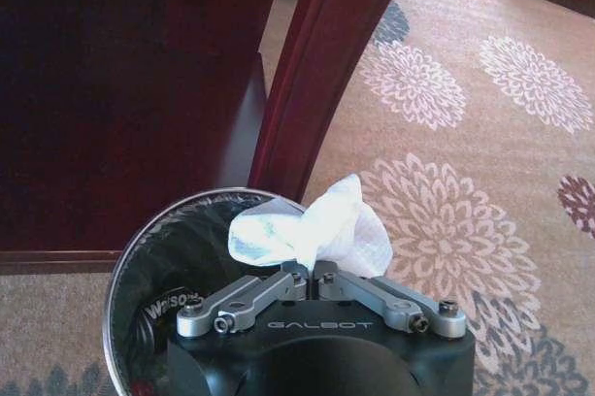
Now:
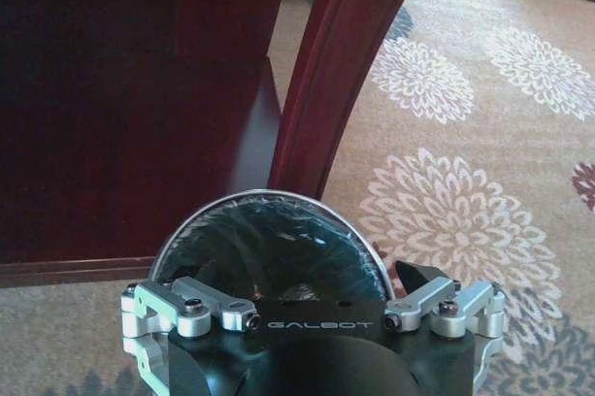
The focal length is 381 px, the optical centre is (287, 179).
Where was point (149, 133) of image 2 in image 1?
[132, 124]
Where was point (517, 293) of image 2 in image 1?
[497, 303]
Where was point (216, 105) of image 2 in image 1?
[203, 99]
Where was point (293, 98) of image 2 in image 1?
[276, 96]
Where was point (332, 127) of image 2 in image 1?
[314, 127]
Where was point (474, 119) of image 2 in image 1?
[464, 127]
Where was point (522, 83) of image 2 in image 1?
[514, 94]
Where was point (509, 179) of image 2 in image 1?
[495, 188]
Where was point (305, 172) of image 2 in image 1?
[286, 172]
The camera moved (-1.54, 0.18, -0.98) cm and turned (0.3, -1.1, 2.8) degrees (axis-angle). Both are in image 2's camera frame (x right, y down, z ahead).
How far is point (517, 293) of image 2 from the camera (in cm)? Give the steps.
Same point in image 1: (497, 303)
Lens distortion: small
Corrected for the turn = (497, 303) rotated by (-0.3, 1.1, -2.8) degrees = (513, 296)
Shift in x = 513 - 517 = -4 px, too small to triangulate
Estimated depth: about 72.1 cm
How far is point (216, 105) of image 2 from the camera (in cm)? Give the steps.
Same point in image 1: (203, 99)
Lens distortion: small
Corrected for the turn = (203, 99) rotated by (-0.3, 1.1, -2.8) degrees = (207, 105)
Shift in x = 207 - 216 = -9 px, too small to triangulate
Estimated depth: about 70.6 cm
